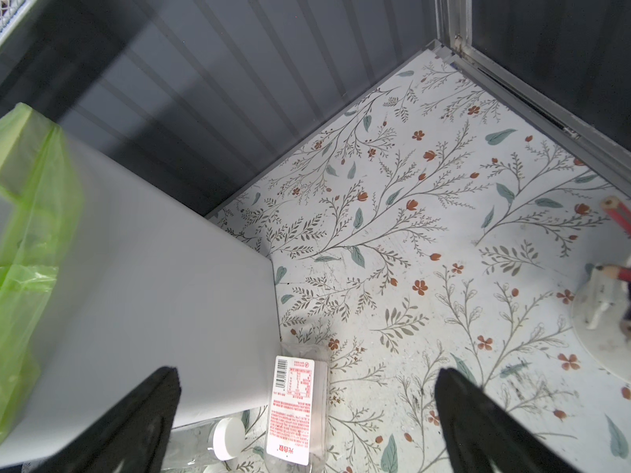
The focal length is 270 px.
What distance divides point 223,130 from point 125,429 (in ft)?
1.557

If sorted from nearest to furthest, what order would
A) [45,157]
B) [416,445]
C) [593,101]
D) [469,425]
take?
1. [469,425]
2. [45,157]
3. [416,445]
4. [593,101]

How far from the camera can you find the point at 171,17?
1.081ft

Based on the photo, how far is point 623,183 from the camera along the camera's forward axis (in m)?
0.273

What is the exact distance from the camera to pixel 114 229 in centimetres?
20.7

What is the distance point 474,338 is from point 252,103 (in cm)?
44.9

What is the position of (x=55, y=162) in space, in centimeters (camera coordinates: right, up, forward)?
(-18.3, 4.9, 18.0)

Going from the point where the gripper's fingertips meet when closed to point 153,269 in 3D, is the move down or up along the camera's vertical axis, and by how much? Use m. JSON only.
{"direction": "up", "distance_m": 0.022}

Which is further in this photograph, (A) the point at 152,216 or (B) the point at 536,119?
(B) the point at 536,119

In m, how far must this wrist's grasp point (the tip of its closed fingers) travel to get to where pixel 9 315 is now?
0.160

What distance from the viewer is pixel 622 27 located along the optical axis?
24.9 cm

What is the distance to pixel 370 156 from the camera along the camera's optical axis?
0.423 metres

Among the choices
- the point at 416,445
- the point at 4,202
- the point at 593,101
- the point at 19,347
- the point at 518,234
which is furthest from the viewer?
the point at 593,101

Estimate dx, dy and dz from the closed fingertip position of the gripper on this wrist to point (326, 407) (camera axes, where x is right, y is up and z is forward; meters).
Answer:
(0.016, -0.143, 0.227)

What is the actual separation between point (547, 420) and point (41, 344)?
37.9 cm

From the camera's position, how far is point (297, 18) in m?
0.378

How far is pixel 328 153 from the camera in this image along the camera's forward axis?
469 millimetres

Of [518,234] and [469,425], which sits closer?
[469,425]

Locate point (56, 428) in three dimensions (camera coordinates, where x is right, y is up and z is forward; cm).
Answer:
(-14.3, -10.0, 14.5)

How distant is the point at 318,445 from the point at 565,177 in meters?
0.392

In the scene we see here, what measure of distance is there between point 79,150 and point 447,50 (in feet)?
1.715

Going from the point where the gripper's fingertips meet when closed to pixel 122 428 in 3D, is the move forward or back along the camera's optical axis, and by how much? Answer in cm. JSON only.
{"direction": "back", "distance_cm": 2.8}

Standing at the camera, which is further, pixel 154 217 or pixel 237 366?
pixel 237 366

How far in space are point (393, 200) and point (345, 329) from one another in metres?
0.179

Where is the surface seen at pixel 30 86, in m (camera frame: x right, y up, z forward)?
(-0.375, 0.186, 0.333)

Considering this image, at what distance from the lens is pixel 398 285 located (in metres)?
0.335

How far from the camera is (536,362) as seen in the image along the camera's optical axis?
0.254m
